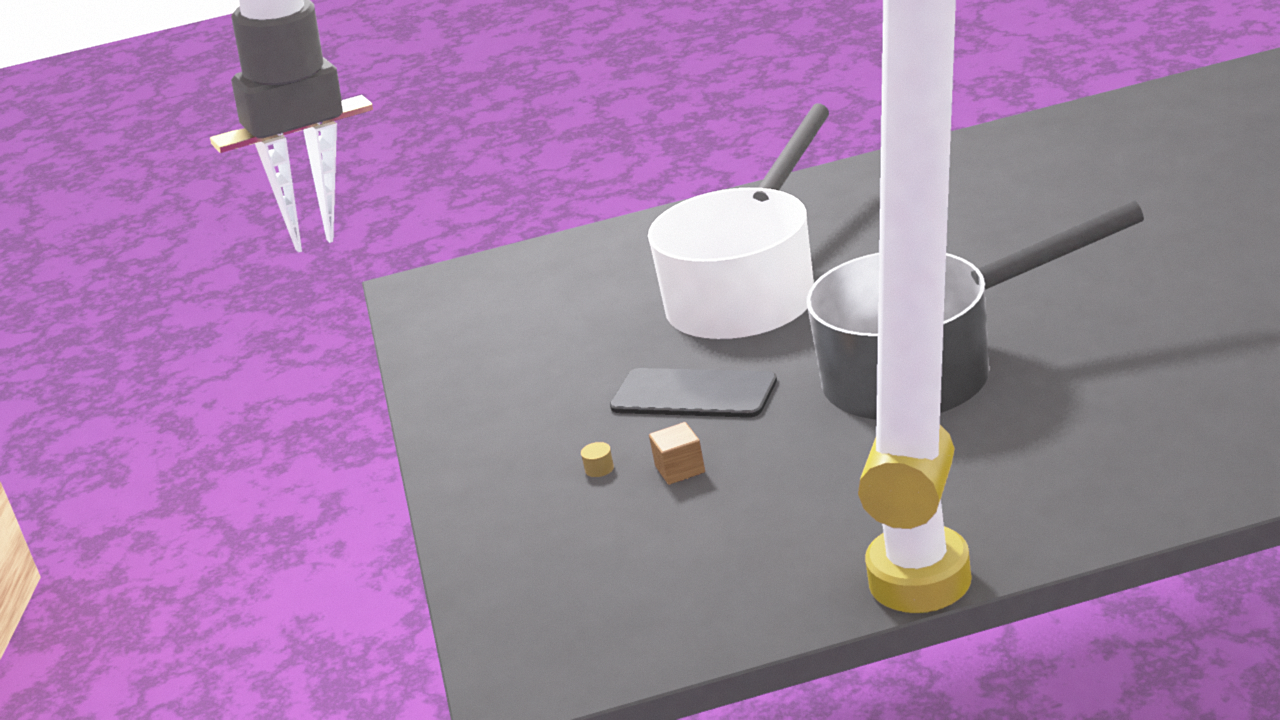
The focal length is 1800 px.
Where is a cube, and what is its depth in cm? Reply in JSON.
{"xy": [677, 453], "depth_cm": 166.8}
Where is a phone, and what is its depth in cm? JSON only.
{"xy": [694, 392], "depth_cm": 180.2}
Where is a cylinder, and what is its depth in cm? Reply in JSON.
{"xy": [597, 459], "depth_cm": 170.4}
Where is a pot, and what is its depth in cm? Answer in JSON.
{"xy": [732, 231], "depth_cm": 201.8}
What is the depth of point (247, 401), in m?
3.632
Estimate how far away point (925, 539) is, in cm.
143.7
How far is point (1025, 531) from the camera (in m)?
1.525
